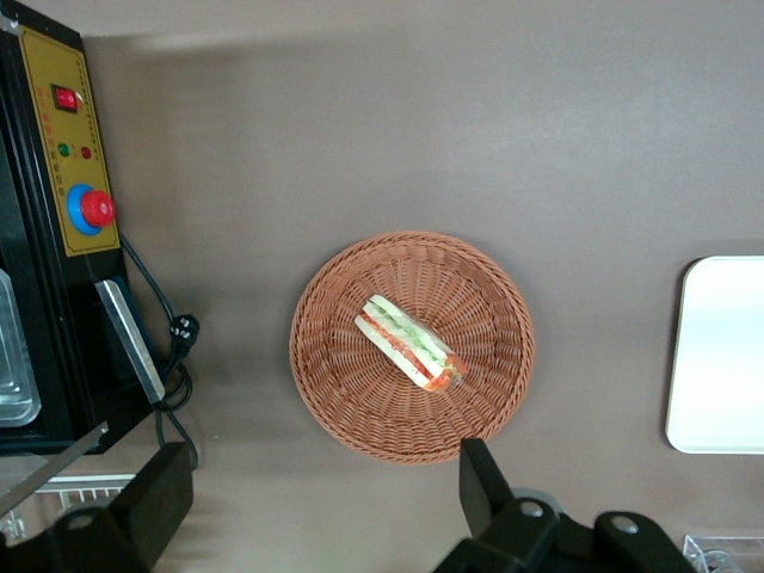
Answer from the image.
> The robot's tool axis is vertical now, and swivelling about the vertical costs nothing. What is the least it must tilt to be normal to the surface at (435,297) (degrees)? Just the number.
1
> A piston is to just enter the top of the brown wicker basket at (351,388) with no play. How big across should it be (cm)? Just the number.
27.3
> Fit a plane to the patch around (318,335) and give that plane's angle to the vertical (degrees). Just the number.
41
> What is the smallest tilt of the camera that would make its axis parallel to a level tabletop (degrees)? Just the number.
79
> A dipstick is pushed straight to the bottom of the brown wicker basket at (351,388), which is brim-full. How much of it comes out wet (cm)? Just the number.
4.0
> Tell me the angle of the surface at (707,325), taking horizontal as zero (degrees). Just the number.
0
